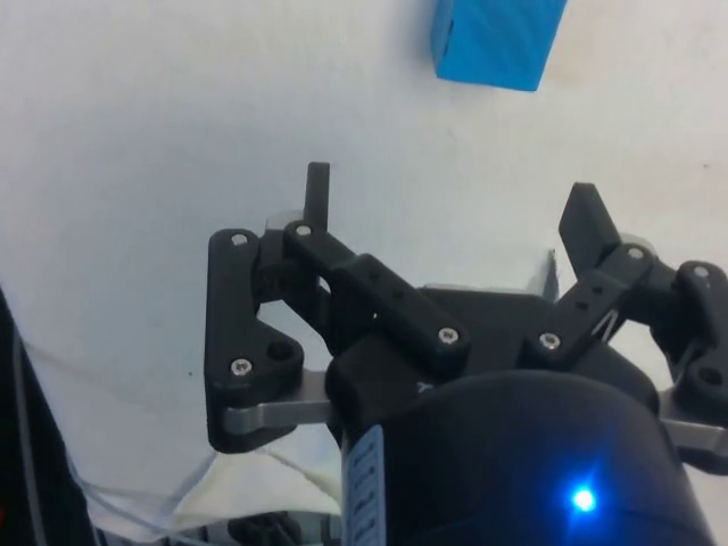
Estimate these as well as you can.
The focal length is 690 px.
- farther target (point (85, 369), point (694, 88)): Point (85, 369).
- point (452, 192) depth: 43.1 centimeters.
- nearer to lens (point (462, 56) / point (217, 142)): Point (462, 56).
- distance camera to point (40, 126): 41.1 centimeters.
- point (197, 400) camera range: 56.3 centimeters.
